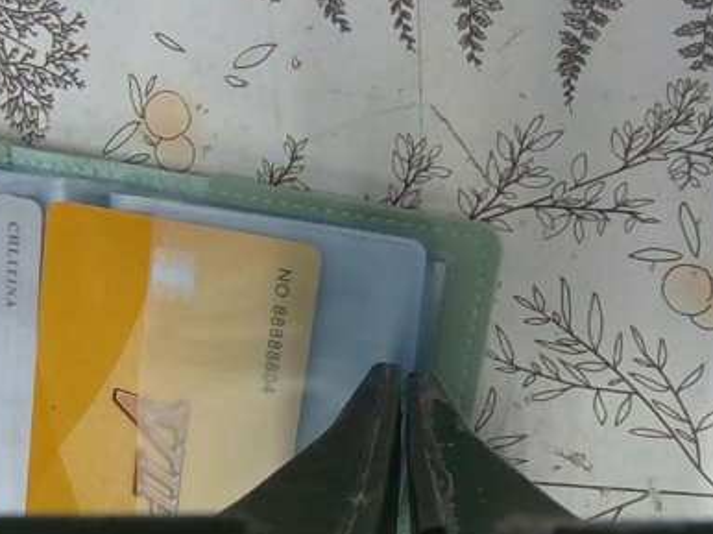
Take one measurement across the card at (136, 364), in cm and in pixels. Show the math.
True size ≈ 5.4 cm
Opposite edges: (37, 357), (302, 378)
Apparent size = sqrt((302 - 37)^2 + (378 - 357)^2) = 266 px
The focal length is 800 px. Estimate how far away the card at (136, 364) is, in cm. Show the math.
Depth = focal length * true size / apparent size = 800 * 5.4 / 266 = 16.2 cm
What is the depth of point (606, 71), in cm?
14.0
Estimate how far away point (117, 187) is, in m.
0.161
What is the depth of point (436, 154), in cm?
14.8
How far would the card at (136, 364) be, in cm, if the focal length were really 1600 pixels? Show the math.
Depth = focal length * true size / apparent size = 1600 * 5.4 / 266 = 32.5 cm
